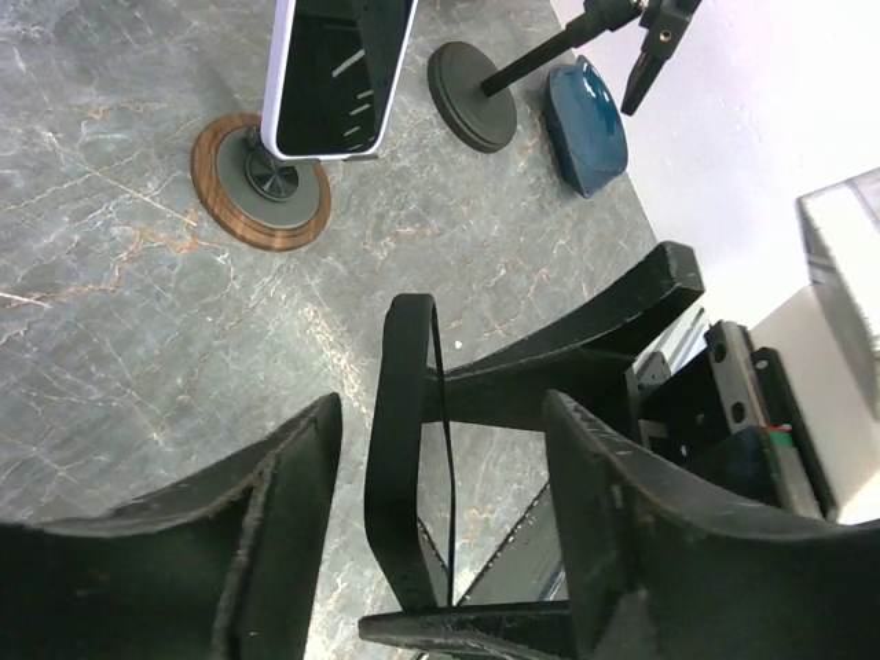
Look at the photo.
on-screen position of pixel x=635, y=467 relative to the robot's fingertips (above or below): Below.
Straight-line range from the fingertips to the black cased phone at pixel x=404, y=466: 2.8 centimetres.
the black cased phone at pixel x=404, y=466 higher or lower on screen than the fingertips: Lower.
